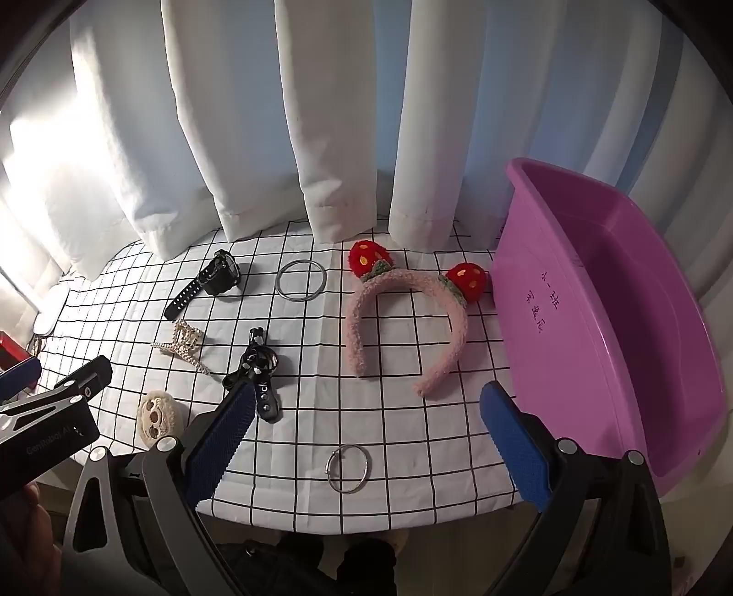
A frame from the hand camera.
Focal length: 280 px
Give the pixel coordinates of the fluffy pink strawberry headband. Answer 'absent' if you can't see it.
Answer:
(408, 279)
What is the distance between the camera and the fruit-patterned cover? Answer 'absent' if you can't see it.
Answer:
absent
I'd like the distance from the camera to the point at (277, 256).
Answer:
around 41.0 cm
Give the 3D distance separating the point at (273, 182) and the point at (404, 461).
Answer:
around 40.6 cm
